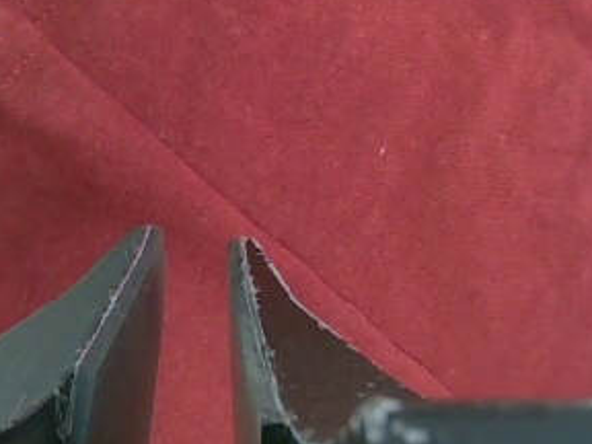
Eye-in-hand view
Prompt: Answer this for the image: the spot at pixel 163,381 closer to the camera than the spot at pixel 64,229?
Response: No

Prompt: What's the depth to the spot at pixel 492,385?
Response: About 12.0 in.

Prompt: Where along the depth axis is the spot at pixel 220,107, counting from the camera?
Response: Looks like 8.1 in.

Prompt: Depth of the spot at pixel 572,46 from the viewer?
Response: Its depth is about 10.9 in.

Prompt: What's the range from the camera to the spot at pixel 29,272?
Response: Looks like 7.4 in.

